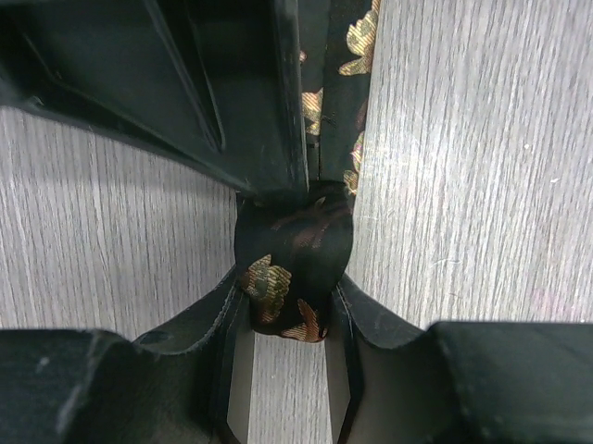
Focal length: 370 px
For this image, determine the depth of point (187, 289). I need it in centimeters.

16.0 centimeters.

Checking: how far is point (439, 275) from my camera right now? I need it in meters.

0.156 meters.

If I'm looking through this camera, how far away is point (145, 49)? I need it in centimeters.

7.6 centimeters.

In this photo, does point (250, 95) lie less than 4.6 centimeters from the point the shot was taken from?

No.

